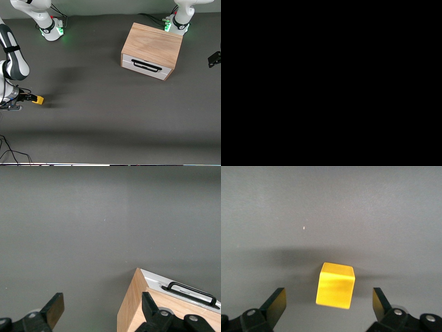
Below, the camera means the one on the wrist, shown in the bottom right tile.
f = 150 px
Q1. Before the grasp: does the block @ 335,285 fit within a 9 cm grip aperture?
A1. Yes.

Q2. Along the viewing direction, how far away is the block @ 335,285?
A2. 20.2 cm.

